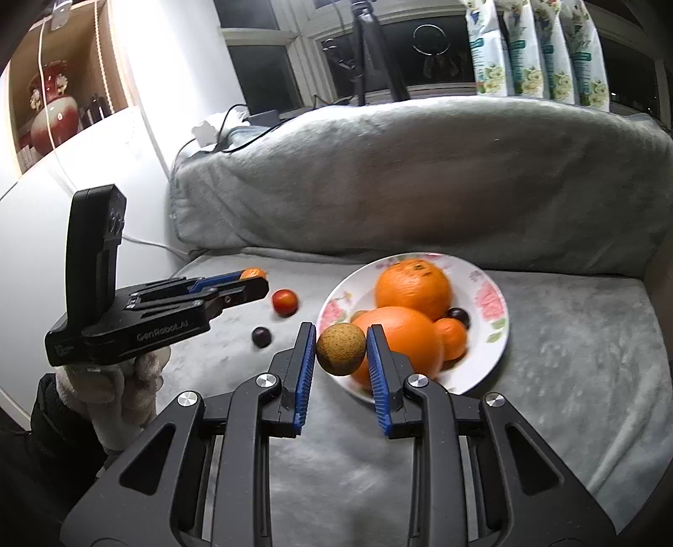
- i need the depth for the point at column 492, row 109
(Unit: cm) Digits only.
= 18
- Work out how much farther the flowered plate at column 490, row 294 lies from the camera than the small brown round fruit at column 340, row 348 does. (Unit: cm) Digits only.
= 11
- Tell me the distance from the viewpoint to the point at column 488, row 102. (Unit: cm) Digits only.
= 18
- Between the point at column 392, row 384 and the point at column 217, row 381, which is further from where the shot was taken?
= point at column 217, row 381
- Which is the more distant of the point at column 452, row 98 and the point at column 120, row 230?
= point at column 452, row 98
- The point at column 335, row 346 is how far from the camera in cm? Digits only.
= 11
